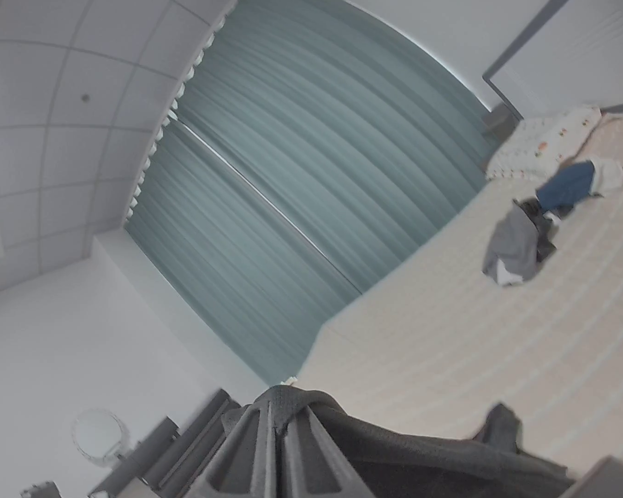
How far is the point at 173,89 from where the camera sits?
188.1 cm

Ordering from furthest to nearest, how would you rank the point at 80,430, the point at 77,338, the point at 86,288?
the point at 86,288
the point at 77,338
the point at 80,430

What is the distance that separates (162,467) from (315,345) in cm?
167.7

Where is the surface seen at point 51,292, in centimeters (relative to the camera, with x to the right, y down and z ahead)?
(-286.1, 39.3, 165.7)

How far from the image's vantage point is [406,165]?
168.1 cm

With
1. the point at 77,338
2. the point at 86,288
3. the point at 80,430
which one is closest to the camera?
the point at 80,430

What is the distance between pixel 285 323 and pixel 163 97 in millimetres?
2560

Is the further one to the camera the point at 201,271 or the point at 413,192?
the point at 201,271

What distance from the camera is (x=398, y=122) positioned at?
1620mm

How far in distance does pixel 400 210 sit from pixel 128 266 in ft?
9.548

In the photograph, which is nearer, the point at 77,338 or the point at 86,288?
the point at 77,338

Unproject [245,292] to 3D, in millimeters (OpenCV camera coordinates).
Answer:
(-665, 433, 2309)

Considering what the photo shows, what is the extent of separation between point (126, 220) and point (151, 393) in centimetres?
219.9

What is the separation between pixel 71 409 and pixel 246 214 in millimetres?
2502

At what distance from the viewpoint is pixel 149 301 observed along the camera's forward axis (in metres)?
2.237

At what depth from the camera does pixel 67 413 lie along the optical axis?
1.111 meters

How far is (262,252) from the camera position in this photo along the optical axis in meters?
2.146

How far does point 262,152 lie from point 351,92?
0.841 m

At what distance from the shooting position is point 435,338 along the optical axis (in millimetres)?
681

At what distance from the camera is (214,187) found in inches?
83.12

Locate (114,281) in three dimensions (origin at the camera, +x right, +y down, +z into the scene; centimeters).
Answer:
(-238.1, 34.4, 226.9)

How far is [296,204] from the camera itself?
6.425 ft

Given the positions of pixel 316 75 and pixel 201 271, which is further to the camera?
pixel 201 271
